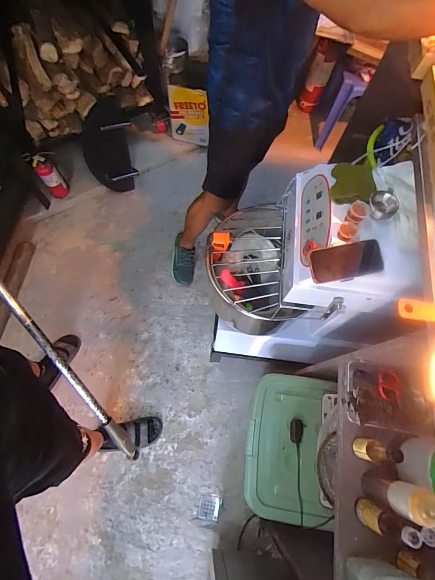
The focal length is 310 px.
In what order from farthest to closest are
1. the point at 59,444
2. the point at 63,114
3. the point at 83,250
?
the point at 83,250 > the point at 63,114 > the point at 59,444

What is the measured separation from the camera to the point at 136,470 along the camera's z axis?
1368 millimetres

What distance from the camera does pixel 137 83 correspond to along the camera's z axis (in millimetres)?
1575

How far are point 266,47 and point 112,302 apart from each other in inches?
49.13

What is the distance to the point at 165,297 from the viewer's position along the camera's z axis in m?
1.644

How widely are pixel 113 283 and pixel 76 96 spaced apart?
0.880 m

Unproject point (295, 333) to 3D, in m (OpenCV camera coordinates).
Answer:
(0.303, 0.171, 1.227)

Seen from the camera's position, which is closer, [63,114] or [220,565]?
[220,565]

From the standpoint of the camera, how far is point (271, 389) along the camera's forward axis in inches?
44.37

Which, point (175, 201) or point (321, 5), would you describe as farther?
point (175, 201)

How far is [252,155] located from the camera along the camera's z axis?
1.132 metres

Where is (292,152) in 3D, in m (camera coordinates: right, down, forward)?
(0.487, -0.891, 2.038)

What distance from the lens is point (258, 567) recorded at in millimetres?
1063

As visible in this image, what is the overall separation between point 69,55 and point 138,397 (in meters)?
1.489

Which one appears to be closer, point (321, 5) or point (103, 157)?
point (321, 5)

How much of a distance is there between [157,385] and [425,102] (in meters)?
1.377

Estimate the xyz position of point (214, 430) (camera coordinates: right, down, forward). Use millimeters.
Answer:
(-13, 635, 1422)

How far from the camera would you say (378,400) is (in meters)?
0.819

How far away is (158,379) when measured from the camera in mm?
1490

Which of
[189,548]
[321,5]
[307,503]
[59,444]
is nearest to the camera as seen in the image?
[321,5]

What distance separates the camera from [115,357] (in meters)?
1.515

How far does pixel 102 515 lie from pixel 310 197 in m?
1.460

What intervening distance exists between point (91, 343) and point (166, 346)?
364mm
